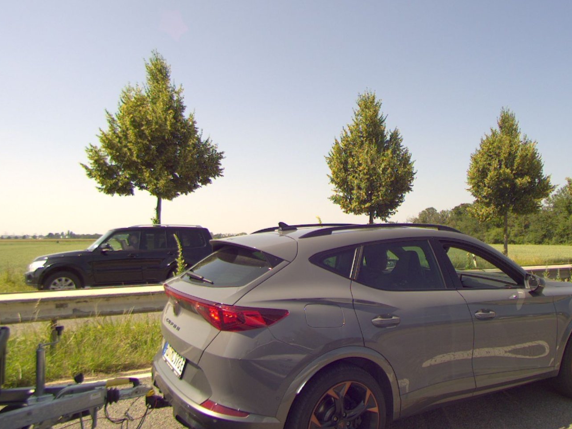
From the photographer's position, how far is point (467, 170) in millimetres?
32118

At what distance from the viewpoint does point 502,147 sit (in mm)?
29840

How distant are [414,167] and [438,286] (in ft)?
75.4

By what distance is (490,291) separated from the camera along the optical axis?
3283 mm

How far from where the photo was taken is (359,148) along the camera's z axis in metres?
24.2

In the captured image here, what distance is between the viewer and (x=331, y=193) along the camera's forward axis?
1005 inches

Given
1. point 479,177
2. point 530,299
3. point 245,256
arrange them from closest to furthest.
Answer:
1. point 245,256
2. point 530,299
3. point 479,177

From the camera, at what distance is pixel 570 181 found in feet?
120

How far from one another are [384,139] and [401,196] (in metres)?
3.51

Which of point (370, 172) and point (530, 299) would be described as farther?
point (370, 172)

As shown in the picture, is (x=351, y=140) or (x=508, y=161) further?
(x=508, y=161)

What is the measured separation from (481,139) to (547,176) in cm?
521

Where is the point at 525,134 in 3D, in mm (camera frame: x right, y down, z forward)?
(17141, -5515, 30277)

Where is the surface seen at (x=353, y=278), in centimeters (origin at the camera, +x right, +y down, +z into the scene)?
(45, 41, 288)

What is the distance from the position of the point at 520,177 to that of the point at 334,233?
30.5 meters

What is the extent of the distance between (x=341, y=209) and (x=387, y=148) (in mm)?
4077

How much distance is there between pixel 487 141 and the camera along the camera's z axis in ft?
102

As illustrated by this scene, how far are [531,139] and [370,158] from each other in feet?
44.6

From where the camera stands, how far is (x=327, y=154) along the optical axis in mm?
26403

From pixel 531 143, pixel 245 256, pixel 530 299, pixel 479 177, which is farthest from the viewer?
pixel 479 177

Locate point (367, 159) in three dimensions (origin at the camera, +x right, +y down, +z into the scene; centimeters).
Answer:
(439, -283, 2322)

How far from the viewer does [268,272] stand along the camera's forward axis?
103 inches
